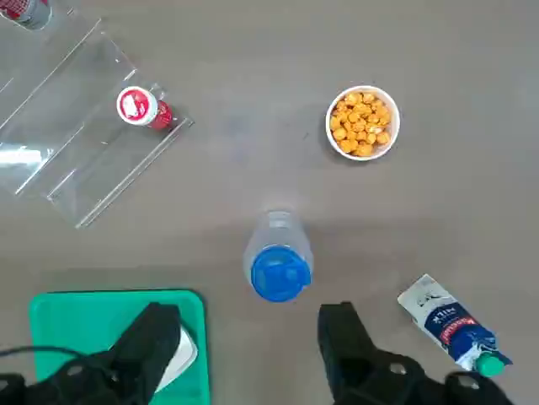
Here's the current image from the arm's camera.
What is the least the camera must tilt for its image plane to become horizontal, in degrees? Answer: 7 deg
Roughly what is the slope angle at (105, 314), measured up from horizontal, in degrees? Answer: 2 deg
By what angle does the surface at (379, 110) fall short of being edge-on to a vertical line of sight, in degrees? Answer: 87 deg
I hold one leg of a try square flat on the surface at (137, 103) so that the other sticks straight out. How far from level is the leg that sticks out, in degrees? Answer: 89 deg
